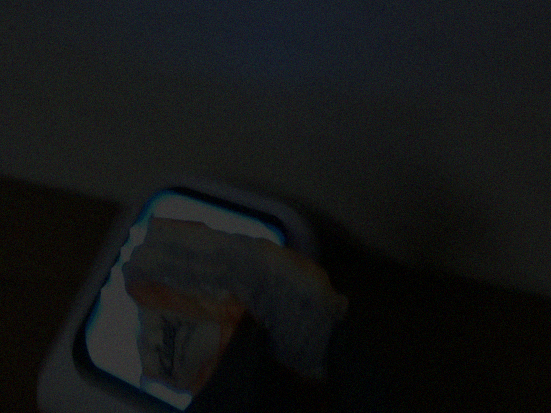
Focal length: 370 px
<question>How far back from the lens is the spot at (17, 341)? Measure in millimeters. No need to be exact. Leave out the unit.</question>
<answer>222</answer>
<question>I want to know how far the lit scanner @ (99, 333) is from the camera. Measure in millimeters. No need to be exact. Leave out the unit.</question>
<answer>151</answer>
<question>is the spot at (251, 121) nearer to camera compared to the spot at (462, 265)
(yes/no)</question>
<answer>yes</answer>
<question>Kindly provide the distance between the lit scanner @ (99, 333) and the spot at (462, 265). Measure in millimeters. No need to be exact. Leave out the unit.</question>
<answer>201</answer>
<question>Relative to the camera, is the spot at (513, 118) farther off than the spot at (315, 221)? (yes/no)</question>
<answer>no</answer>
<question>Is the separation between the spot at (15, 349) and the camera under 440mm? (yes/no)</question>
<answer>yes</answer>
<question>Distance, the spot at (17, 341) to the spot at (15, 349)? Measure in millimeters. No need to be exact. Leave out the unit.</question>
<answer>5</answer>
